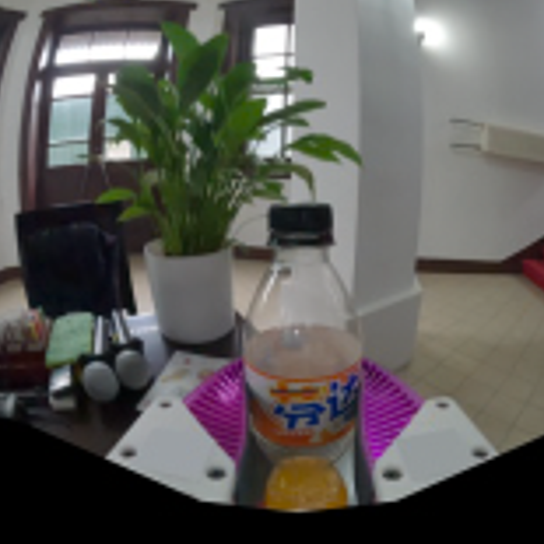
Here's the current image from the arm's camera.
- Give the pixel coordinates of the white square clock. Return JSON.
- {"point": null}
- What distance is there between the spot at (436, 89) and the spot at (496, 187)? Use feet. Return JSON.
- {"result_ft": 3.9}
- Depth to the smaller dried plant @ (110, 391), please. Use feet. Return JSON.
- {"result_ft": null}
- Find the large potted green plant. Give the pixel, then the depth in feet. Return JSON.
- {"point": [201, 166], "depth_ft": 1.6}
- Is a white pillar in the frame? Return JSON.
- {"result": true}
